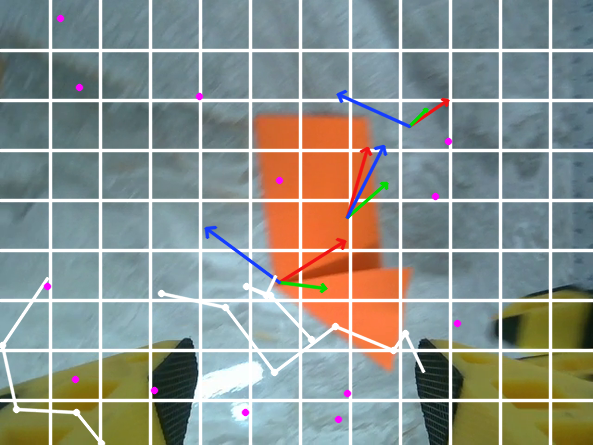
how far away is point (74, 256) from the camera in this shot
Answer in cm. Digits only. 14.9
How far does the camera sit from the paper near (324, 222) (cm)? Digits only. 23.8
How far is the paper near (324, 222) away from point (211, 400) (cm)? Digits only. 12.2
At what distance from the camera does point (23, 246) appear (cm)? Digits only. 13.8
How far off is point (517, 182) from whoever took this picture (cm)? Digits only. 44.0
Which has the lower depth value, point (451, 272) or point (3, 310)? point (3, 310)
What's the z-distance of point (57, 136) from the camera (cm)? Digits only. 14.5
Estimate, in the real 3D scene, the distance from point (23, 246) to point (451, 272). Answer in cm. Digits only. 32.4
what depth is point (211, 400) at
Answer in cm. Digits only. 18.8
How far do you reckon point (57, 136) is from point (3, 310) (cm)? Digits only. 6.9
